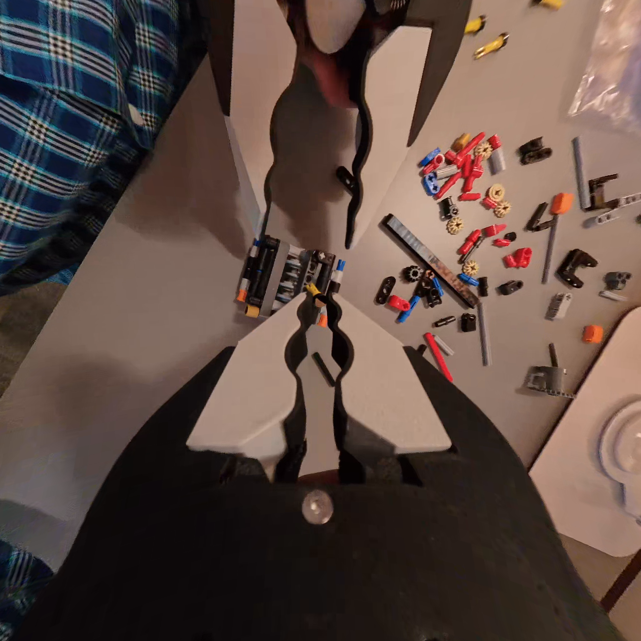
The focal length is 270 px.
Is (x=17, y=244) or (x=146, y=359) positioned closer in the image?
(x=17, y=244)

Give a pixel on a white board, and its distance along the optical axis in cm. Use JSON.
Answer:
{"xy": [589, 433], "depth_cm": 25.2}

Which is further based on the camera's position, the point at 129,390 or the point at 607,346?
the point at 607,346

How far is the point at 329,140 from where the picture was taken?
7.66 inches

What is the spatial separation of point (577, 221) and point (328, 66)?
0.23 meters

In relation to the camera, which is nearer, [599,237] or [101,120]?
[101,120]

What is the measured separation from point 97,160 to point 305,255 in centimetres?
12.1

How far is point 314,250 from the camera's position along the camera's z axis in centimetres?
17.7

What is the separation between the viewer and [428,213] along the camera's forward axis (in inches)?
8.28

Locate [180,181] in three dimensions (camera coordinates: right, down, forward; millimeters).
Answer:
(-97, -96, 186)

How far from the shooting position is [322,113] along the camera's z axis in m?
0.19

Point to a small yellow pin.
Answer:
[312,288]

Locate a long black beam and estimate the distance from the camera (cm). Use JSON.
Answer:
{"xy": [430, 260], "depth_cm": 20.8}

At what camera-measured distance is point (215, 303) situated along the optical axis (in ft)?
0.66

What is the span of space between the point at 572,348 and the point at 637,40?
24.2 centimetres

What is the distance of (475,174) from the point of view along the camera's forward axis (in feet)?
0.67

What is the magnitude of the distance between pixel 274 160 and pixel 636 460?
39.8 cm

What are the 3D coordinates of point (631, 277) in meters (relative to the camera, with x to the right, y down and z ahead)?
(0.265, -0.036, 0.229)

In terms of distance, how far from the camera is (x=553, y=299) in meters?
0.23

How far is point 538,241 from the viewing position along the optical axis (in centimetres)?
22.4
